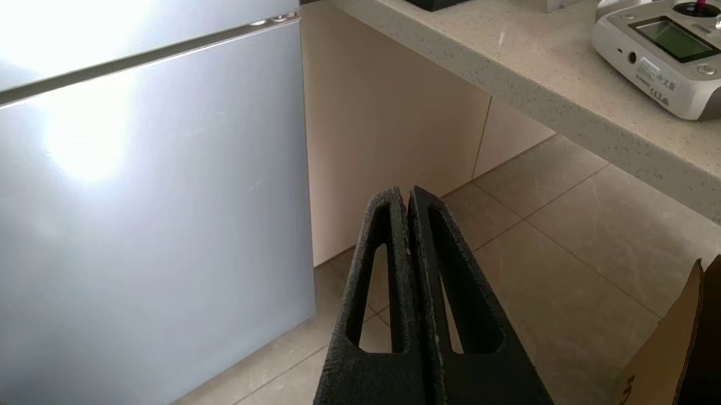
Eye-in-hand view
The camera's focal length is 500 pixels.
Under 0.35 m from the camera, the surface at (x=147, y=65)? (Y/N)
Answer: N.
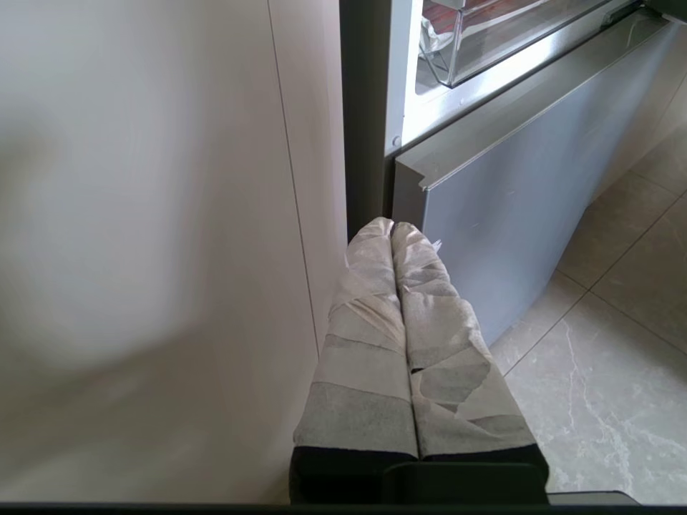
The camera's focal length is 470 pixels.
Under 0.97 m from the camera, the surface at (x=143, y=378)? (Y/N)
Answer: Y.
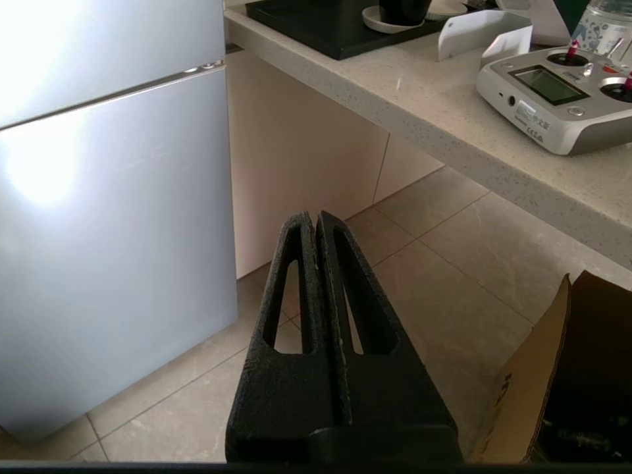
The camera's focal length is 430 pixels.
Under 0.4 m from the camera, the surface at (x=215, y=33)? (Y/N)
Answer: N.
